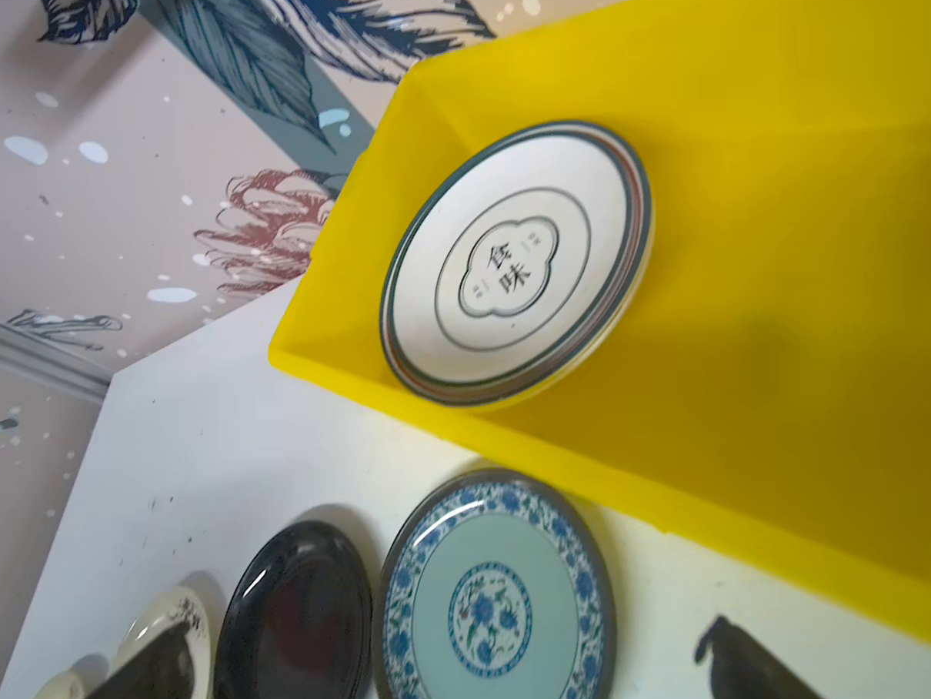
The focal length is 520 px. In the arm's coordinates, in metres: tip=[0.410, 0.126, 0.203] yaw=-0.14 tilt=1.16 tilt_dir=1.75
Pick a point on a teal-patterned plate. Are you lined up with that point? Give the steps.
Teal-patterned plate: at (493, 606)
Going straight down, the gripper lands at: (705, 692)
Offset right in the picture ≈ -0.101 m
Offset up in the picture ≈ 0.041 m
Picture right, in the arm's axes = (cos(yaw), sin(yaw)) = (cos(-0.14), sin(-0.14)) = (0.990, -0.140)
Picture up, in the arm's axes = (-sin(yaw), cos(yaw)) = (0.140, 0.990)
Move = offset right × picture right + offset up × picture up = -0.101 × (0.990, -0.140) + 0.041 × (0.140, 0.990) = (-0.094, 0.055) m
Goal = tip + move = (0.410, 0.126) + (-0.094, 0.055) = (0.316, 0.181) m
Length of the move = √((-0.094)² + 0.055²) = 0.109 m
Lined up (within 0.02 m)? 0.109 ≥ 0.02, so no
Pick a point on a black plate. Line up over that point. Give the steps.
Black plate: at (298, 619)
Going straight down, the gripper lands at: (705, 692)
Offset right in the picture ≈ -0.260 m
Offset up in the picture ≈ 0.050 m
Picture right, in the arm's axes = (cos(yaw), sin(yaw)) = (cos(-0.14), sin(-0.14)) = (0.990, -0.140)
Picture up, in the arm's axes = (-sin(yaw), cos(yaw)) = (0.140, 0.990)
Move = offset right × picture right + offset up × picture up = -0.260 × (0.990, -0.140) + 0.050 × (0.140, 0.990) = (-0.250, 0.086) m
Goal = tip + move = (0.410, 0.126) + (-0.250, 0.086) = (0.160, 0.212) m
Length of the move = √((-0.250)² + 0.086²) = 0.264 m
Lined up already (within 0.02 m)? 0.264 ≥ 0.02, so no
